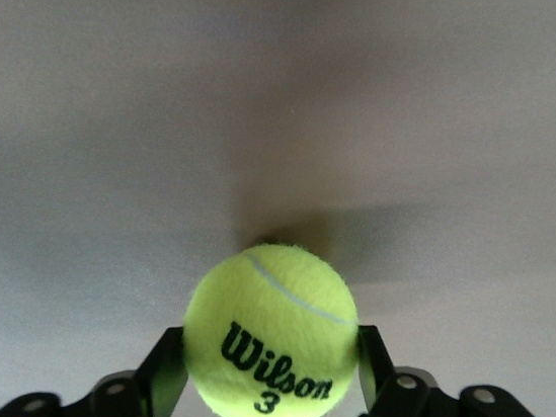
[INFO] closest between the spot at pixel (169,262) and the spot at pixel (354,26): The spot at pixel (354,26).
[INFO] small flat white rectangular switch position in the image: Not visible.
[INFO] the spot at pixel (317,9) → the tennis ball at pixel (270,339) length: 10.0 centimeters.
